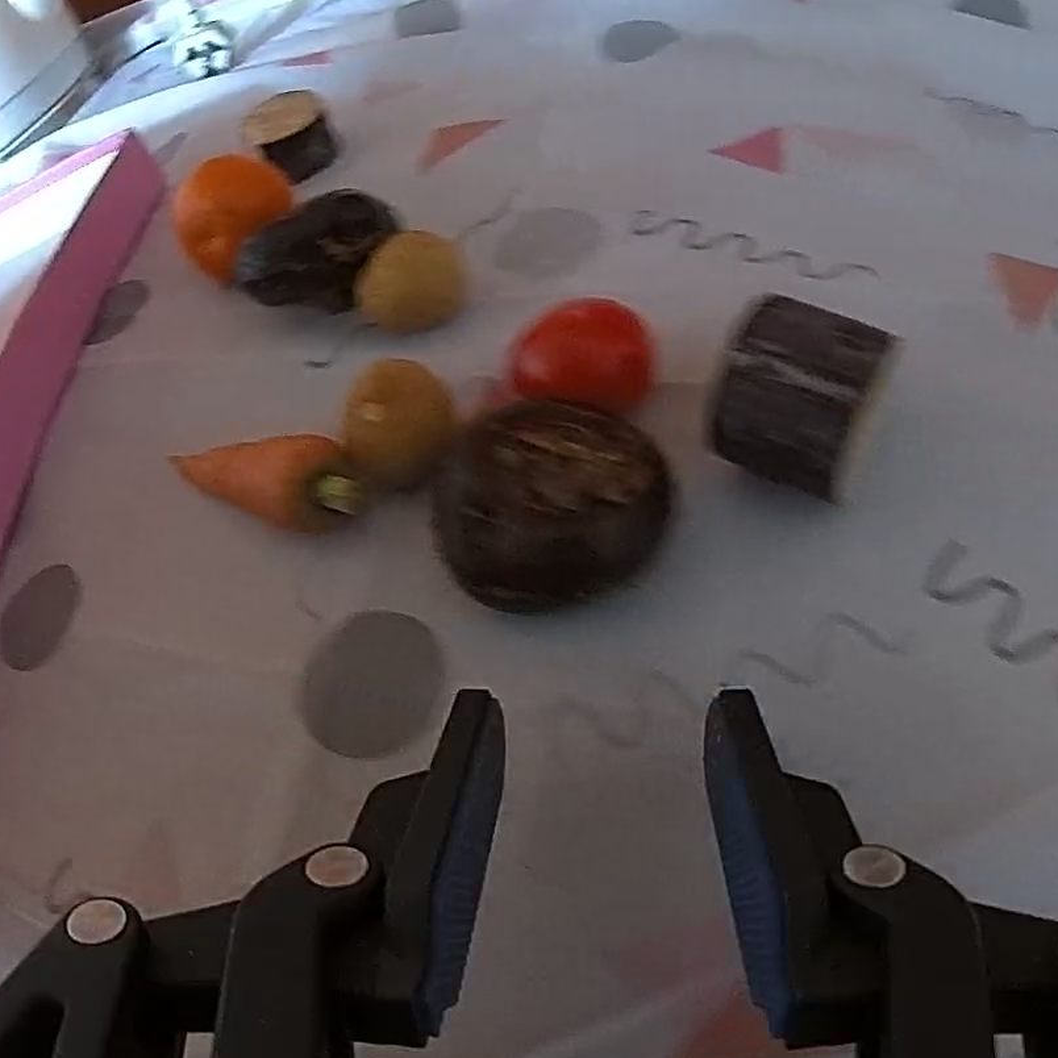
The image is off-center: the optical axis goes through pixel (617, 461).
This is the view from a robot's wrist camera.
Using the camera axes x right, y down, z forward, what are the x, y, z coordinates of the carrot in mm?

-62, -3, 159

